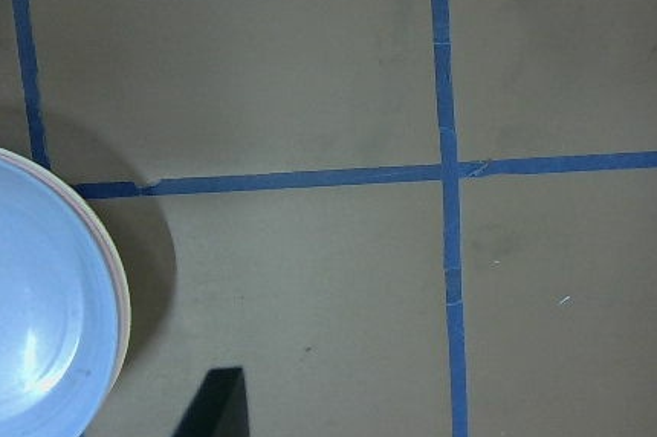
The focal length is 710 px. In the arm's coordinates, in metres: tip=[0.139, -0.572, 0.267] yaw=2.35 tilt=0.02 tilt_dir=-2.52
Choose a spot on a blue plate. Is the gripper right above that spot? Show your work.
Blue plate: pixel (17, 330)
Where the gripper would land: (426, 177)
Error right in the picture: about -0.255 m
Error up in the picture: about -0.091 m
Picture right, in the arm's axes = (cos(yaw), sin(yaw)) = (cos(2.35), sin(2.35)) = (-0.703, 0.711)
Picture up, in the arm's axes = (-sin(yaw), cos(yaw)) = (-0.711, -0.703)
Move = error right * picture right + error up * picture up = -0.255 * (-0.703, 0.711) + (-0.091) * (-0.711, -0.703) = (0.244, -0.117) m
Goal = tip + move = (0.139, -0.572) + (0.244, -0.117) = (0.383, -0.689) m
Distance to move = sqrt(0.244^2 + (-0.117)^2) = 0.271 m
Lined up (within 0.02 m)? 0.271 >= 0.02, so no
